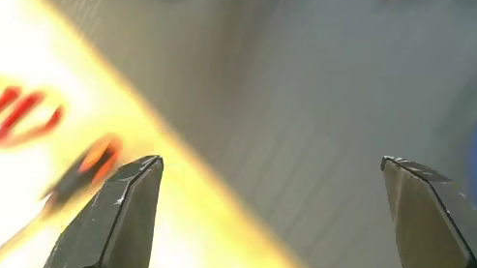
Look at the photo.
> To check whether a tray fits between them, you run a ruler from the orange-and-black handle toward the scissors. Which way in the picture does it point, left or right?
left
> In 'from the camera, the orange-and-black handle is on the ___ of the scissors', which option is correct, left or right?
right
